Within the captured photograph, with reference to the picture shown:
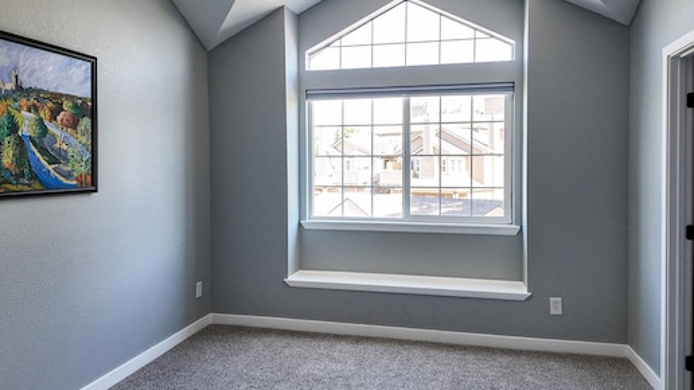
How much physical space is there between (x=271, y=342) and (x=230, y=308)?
0.57 meters

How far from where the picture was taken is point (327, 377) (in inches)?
115

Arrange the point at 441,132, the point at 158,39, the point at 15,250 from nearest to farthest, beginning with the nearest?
the point at 15,250 < the point at 158,39 < the point at 441,132

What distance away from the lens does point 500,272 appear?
362 centimetres

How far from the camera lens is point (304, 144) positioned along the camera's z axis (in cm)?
392

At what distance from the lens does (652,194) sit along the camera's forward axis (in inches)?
108

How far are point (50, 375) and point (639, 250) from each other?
134 inches

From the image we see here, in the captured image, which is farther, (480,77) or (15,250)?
(480,77)

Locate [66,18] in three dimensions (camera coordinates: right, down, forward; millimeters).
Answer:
(-1462, -922, 2454)

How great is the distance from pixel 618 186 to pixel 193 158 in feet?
9.84

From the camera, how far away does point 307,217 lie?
13.1ft

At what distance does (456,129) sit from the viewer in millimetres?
3697

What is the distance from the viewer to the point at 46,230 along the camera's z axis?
237cm

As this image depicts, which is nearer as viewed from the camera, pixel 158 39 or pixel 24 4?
pixel 24 4

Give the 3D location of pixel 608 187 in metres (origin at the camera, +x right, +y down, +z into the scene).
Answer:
(1.75, -0.05, 3.18)

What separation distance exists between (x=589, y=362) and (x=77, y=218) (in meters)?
3.20

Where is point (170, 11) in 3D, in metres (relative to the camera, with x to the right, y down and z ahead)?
(-1.22, -1.27, 3.24)

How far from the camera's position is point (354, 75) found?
378cm

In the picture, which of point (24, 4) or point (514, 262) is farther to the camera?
point (514, 262)

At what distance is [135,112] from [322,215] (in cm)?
167

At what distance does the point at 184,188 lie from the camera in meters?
3.50

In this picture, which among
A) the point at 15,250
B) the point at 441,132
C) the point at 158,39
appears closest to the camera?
the point at 15,250

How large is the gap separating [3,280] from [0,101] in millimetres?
803
